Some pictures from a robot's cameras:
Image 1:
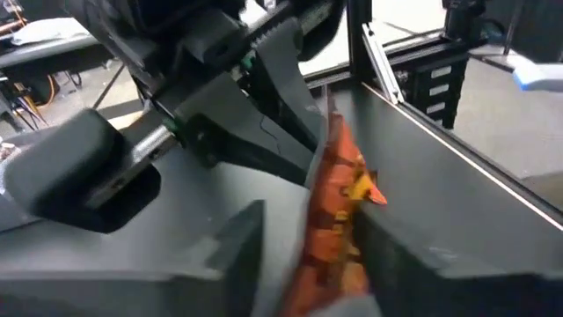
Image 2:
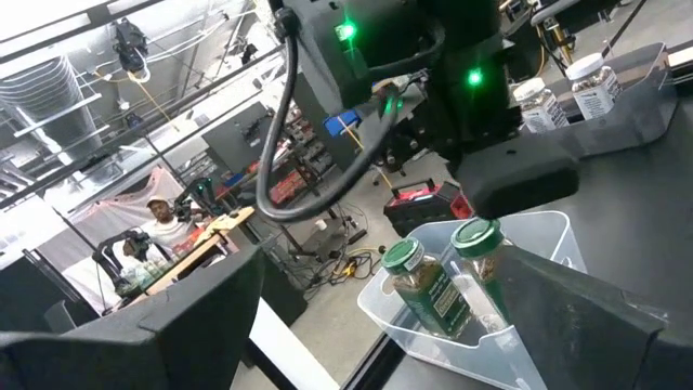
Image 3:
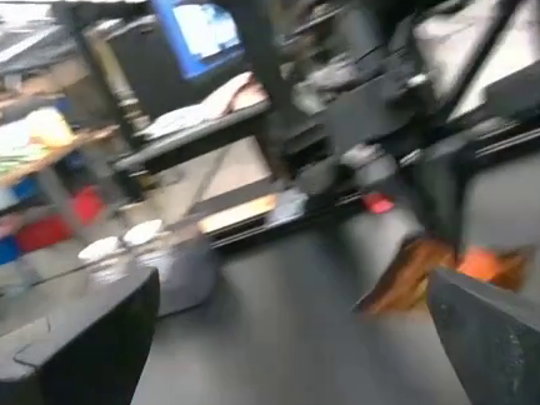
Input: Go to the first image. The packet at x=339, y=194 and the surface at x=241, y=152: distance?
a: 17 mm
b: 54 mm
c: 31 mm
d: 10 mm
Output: b
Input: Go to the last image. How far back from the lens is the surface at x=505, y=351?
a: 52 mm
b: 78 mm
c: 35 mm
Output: b
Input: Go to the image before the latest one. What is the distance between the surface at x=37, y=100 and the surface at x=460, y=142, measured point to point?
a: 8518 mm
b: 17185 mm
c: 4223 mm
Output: c
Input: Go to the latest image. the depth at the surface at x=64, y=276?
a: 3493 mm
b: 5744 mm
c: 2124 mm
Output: a
